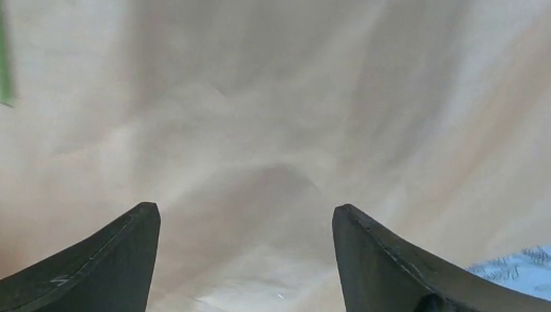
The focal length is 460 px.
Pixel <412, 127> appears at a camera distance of 0.194 m.
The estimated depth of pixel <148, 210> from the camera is 0.135 m.
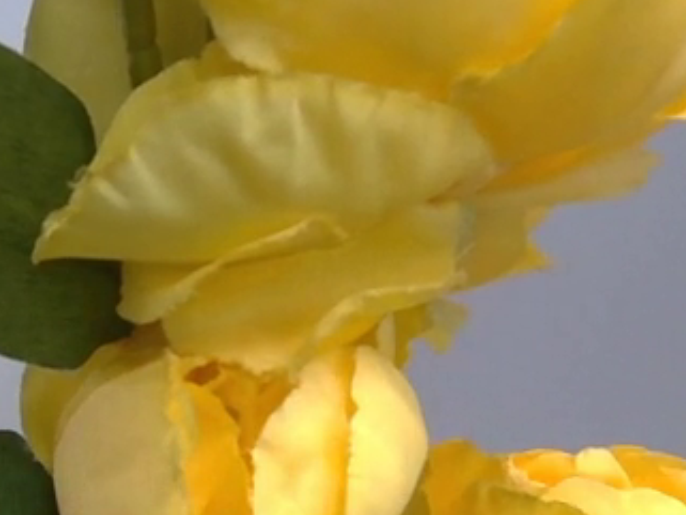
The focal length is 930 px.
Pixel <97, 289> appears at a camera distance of 0.090 m.
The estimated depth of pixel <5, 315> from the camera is 0.087 m.
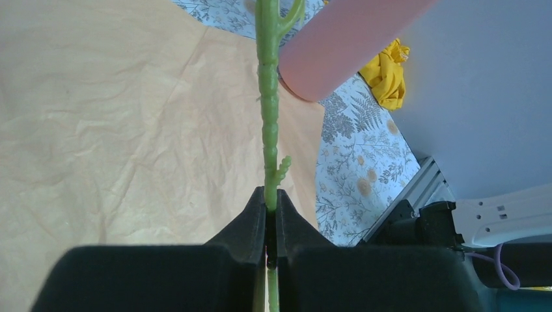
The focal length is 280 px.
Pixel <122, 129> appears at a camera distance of 0.322 m.
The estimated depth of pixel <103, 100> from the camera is 0.321 m.
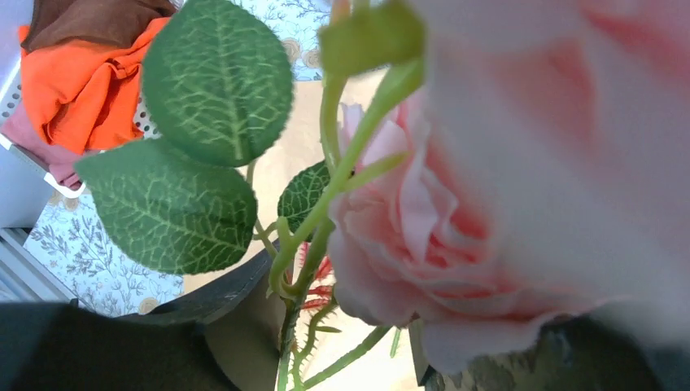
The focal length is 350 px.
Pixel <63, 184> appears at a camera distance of 0.429 m.
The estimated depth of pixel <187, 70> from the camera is 0.074 m.
